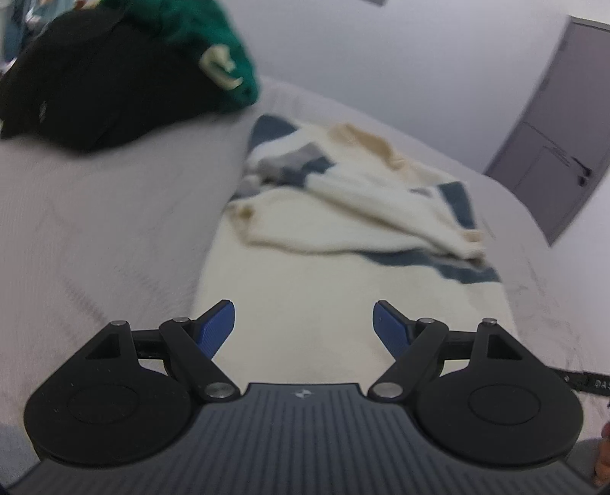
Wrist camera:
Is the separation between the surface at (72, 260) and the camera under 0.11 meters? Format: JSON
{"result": false}
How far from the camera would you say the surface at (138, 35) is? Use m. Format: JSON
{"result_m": 0.305}
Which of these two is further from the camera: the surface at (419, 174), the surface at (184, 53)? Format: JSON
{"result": "surface at (419, 174)"}
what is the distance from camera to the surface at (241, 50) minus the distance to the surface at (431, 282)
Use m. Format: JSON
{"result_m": 0.093}
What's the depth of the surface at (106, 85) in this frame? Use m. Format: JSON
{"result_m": 0.292}
